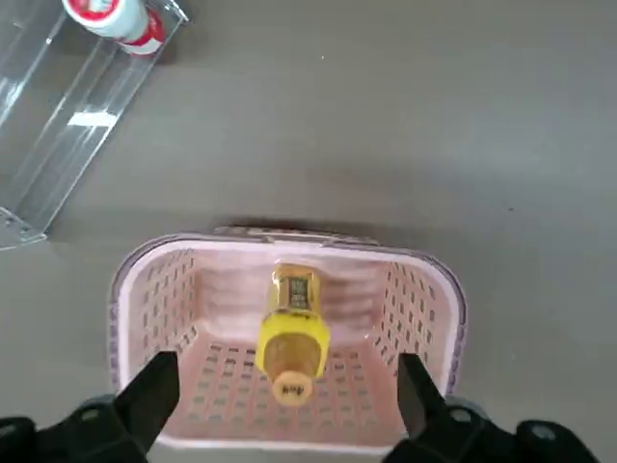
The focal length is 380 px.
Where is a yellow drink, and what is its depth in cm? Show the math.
Pixel: (293, 328)
Opposite edges: (259, 329), (329, 341)
Size in pixels = sqrt((329 - 259)^2 + (341 - 329)^2) = 71 px
Physical size: about 6.1 cm
Depth = focal length * physical size / size in pixels = 380 * 6.1 / 71 = 32.6 cm
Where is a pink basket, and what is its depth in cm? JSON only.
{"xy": [428, 308], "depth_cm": 35.6}
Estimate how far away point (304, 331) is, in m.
0.311
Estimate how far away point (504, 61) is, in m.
0.442
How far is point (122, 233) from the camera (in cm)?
46.2
